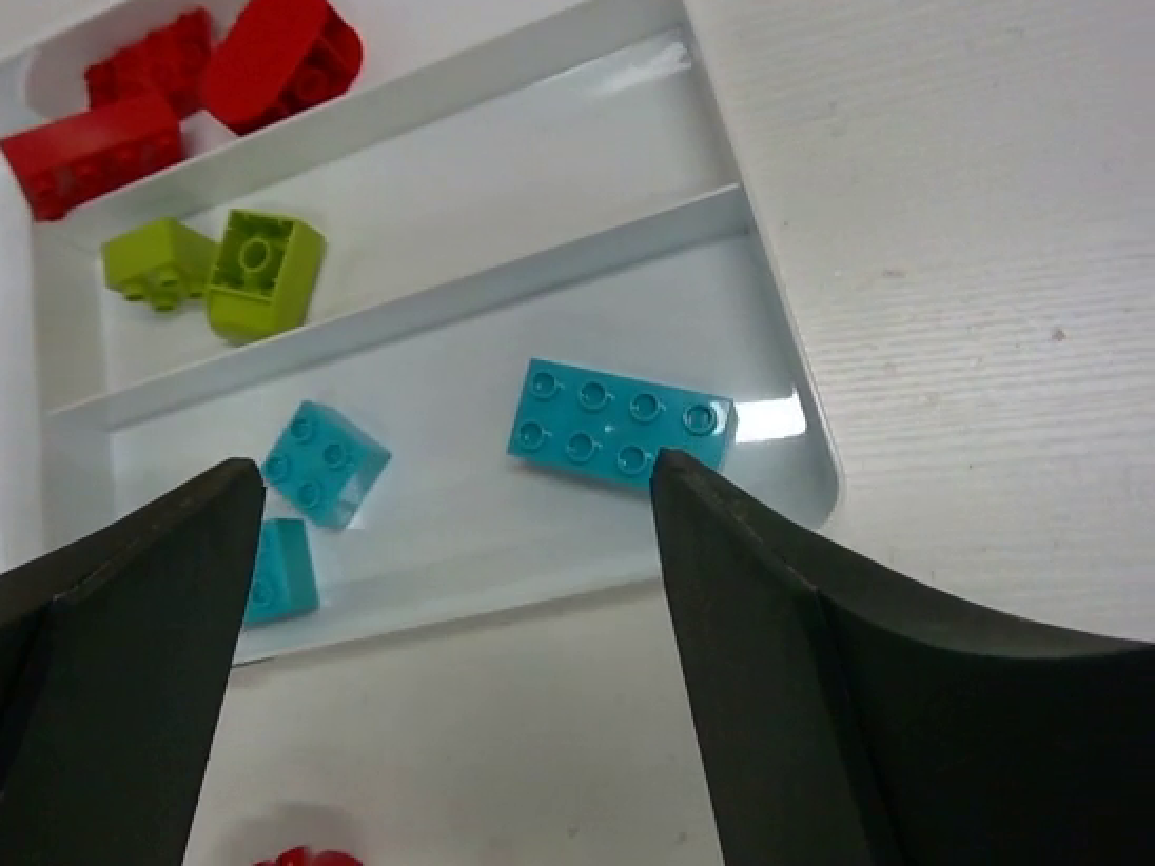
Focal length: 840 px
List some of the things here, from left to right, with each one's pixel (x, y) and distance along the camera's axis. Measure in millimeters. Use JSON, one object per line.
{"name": "green toy brick", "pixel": [163, 264], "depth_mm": 305}
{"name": "red object", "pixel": [171, 60], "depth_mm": 342}
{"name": "green toy brick", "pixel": [264, 270], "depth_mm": 302}
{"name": "blue toy brick", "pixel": [283, 586], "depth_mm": 276}
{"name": "blue toy brick", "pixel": [323, 464], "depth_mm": 278}
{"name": "blue toy brick", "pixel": [572, 420], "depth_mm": 254}

